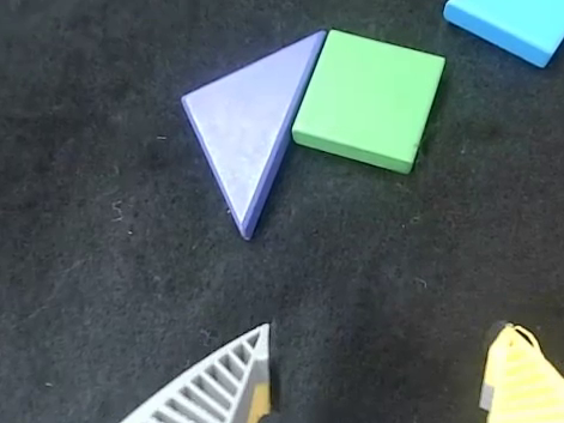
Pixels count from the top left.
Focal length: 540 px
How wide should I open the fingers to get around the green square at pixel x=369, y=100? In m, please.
0.037 m.
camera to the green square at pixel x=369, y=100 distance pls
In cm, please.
16.1 cm.
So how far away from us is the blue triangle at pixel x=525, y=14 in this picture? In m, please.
0.164 m.
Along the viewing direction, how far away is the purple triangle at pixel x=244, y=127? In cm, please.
16.5 cm.
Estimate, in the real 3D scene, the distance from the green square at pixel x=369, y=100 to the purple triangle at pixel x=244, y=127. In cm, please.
3.8 cm.
